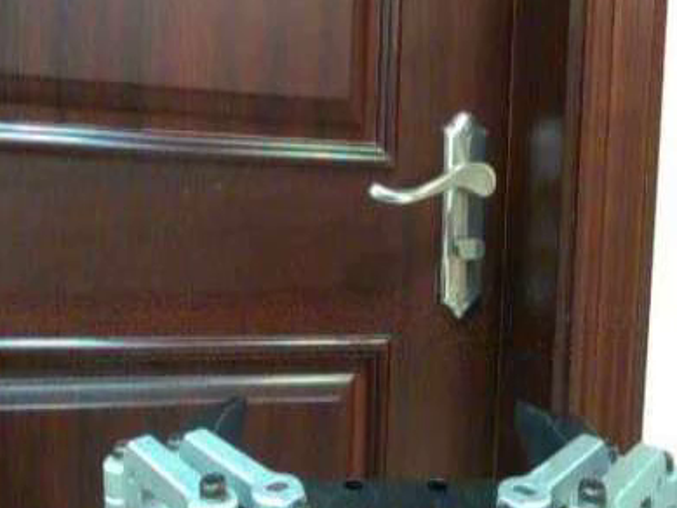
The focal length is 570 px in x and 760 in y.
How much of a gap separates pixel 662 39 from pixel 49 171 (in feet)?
1.694

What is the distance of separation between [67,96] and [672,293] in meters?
0.546

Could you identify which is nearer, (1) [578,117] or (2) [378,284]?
(1) [578,117]

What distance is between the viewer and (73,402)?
0.508 meters

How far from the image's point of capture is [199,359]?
1.720 ft

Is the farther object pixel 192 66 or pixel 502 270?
pixel 502 270

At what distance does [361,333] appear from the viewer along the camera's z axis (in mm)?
548

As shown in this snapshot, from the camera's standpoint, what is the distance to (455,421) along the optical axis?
1.879 feet

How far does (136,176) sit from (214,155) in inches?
2.70

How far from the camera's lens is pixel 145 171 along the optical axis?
502 millimetres

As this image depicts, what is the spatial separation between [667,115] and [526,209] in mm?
134

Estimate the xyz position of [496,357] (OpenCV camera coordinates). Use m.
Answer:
(0.160, 0.077, 0.569)

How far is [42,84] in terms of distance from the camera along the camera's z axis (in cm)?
48.2

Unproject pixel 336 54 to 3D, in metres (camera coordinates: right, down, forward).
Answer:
(-0.001, -0.140, 0.525)

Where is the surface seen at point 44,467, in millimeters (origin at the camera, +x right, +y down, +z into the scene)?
(-257, 140, 509)

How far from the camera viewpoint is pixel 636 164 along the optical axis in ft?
1.493

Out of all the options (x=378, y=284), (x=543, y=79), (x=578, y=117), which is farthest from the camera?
(x=378, y=284)

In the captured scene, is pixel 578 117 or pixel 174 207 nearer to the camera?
pixel 578 117

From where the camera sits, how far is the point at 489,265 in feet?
1.827

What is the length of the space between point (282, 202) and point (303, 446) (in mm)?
176

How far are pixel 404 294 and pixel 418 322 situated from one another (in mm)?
25

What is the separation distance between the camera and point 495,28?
547 mm

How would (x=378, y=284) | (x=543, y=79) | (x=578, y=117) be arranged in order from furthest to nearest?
(x=378, y=284) → (x=543, y=79) → (x=578, y=117)
